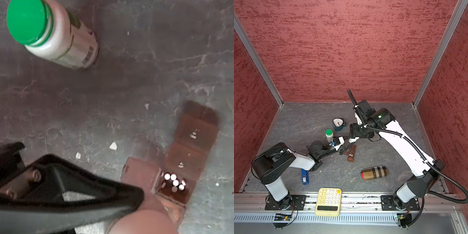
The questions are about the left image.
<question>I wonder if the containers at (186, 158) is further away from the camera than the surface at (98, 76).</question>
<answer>no</answer>
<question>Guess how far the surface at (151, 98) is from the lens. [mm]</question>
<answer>The depth is 352mm.</answer>
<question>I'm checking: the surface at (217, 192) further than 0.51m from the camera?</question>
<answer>no</answer>
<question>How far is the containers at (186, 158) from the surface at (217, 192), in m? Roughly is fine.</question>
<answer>It's about 0.05m.</answer>
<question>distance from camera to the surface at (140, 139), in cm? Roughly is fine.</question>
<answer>The camera is 35cm from the surface at (140, 139).</answer>
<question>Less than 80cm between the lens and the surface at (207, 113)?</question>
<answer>yes</answer>
